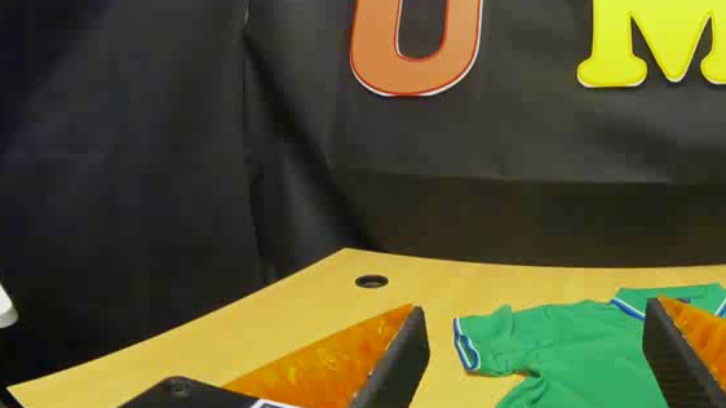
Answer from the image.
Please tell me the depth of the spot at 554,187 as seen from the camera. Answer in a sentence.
I'd say 60.2 centimetres.
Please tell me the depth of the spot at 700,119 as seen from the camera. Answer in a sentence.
I'd say 44.1 centimetres.
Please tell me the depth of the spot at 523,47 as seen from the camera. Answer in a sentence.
I'd say 58.6 centimetres.
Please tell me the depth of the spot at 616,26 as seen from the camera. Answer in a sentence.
I'd say 48.3 centimetres.
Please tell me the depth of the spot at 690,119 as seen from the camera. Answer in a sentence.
I'd say 45.1 centimetres.
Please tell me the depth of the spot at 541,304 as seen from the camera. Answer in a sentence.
I'd say 53.8 centimetres.
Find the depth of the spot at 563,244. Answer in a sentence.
The camera is 63.1 centimetres from the spot at 563,244.
